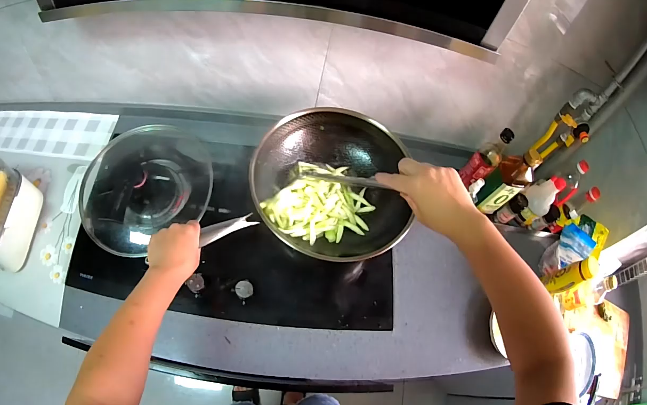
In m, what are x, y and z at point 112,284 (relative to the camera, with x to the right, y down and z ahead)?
(-0.453, 0.186, 0.592)

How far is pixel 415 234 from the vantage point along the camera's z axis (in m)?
0.772

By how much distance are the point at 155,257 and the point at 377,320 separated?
467 mm

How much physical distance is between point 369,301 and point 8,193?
862mm

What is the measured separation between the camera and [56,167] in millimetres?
662

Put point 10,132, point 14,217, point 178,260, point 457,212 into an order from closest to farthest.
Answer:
point 457,212, point 178,260, point 14,217, point 10,132

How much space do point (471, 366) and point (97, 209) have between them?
3.088 ft

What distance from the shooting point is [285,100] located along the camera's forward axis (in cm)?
78.9

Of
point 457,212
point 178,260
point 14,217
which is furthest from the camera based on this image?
point 14,217

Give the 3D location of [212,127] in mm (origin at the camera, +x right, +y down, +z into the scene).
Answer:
(-279, -191, 786)

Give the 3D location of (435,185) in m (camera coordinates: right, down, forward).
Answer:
(0.140, -0.020, 0.393)

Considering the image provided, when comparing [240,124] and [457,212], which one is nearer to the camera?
[457,212]

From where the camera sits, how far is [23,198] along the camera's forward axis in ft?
1.731

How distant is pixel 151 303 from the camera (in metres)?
0.374

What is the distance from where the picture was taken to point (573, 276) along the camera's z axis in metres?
0.615

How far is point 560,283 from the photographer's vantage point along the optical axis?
0.659 metres

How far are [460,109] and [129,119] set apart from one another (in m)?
0.897

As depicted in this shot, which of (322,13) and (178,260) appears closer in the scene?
(178,260)

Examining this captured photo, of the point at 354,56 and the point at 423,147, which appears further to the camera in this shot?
the point at 423,147

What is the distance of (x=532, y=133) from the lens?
32.00 inches

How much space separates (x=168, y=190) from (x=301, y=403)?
651mm

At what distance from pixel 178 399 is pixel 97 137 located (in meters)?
1.158

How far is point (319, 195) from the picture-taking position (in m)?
0.654
